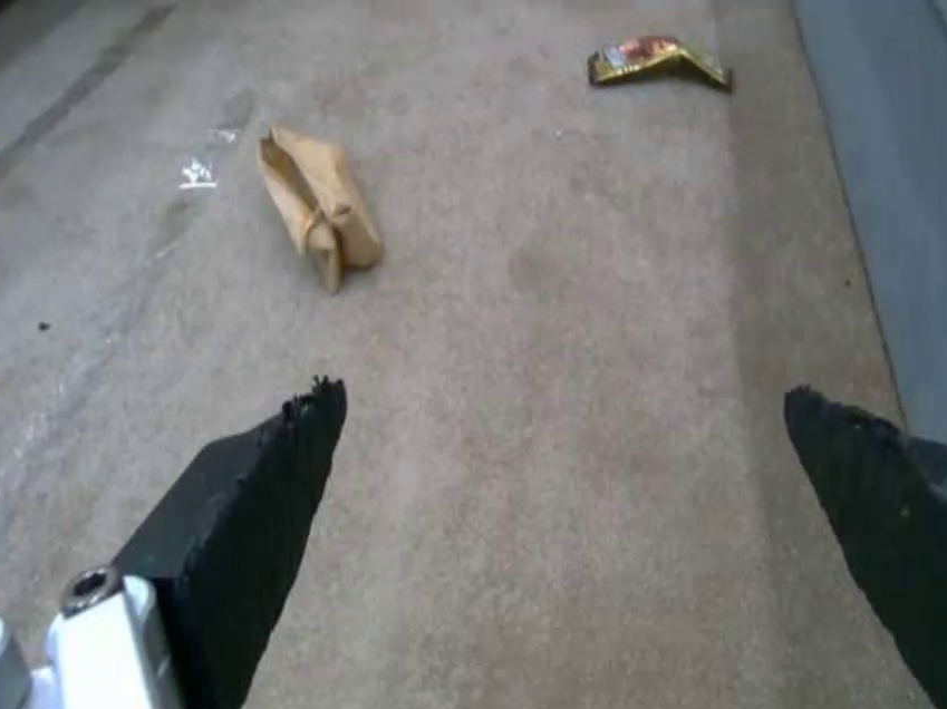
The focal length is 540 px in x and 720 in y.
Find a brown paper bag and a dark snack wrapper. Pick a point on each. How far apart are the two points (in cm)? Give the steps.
Brown paper bag: pixel (319, 203), depth ≈ 55.8 cm
Dark snack wrapper: pixel (657, 60), depth ≈ 72.8 cm
Difference in the image plane ≈ 43.5 cm
Depth difference = 72.8 − 55.8 = 17.0 cm
Distance = √(difference in the image plane² + depth difference²) = √(43.5² + 17.0²) = 46.7 cm
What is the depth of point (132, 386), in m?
0.515
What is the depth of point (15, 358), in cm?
54.2
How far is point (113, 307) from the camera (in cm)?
57.3
